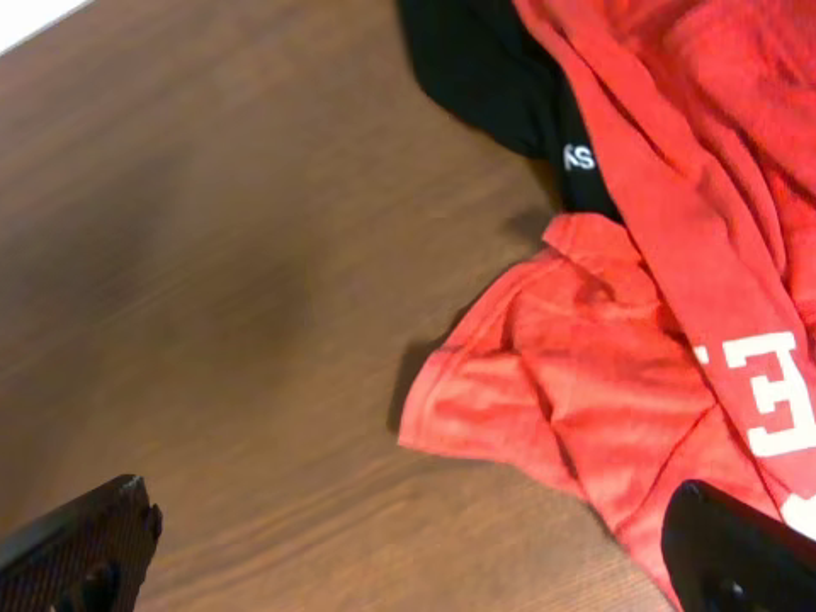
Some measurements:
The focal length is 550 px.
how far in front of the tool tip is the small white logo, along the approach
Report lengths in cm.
22.2 cm.
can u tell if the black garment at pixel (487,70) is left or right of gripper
Right.
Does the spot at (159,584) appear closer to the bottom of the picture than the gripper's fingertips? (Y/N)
Y.
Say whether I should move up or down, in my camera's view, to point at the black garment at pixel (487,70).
Up.
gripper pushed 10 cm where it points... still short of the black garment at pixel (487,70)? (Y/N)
Y.
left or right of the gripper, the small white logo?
Right.
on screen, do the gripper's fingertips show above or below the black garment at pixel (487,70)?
Below.
